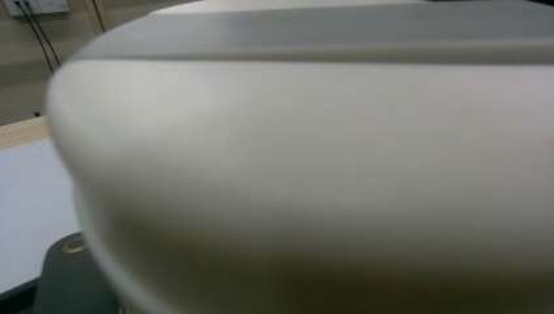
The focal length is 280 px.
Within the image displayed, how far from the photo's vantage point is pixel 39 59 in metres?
1.046

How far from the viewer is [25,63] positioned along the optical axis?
1025 millimetres

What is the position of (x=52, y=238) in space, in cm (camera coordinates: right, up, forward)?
(-14.1, -5.2, 17.7)

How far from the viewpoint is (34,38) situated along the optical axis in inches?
39.77

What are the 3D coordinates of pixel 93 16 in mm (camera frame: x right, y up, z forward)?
(-715, 549, 1099)

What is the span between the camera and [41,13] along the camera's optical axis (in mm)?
993

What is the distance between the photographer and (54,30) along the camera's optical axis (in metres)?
1.040

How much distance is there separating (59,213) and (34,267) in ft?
0.133

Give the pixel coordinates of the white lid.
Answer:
(314, 170)

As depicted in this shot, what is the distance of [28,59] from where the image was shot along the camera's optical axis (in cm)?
102.3

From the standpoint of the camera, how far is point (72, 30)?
1.076 m

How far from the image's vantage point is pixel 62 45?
107.4 centimetres
